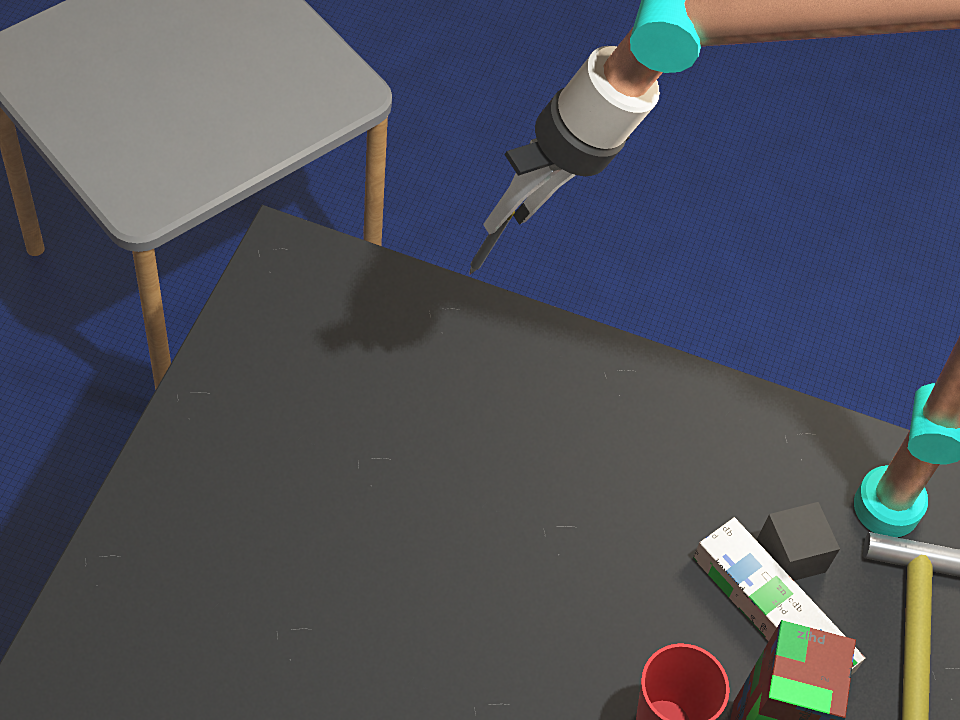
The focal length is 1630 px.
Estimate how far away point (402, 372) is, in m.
1.740
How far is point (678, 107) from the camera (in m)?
2.867
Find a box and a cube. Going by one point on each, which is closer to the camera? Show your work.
Box: pixel (798, 677), depth ≈ 137.6 cm
Cube: pixel (799, 541), depth ≈ 160.7 cm
Depths: 137.6 < 160.7
Closer to the camera: box
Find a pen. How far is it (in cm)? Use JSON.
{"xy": [487, 247], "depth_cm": 149.7}
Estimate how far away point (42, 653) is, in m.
1.539
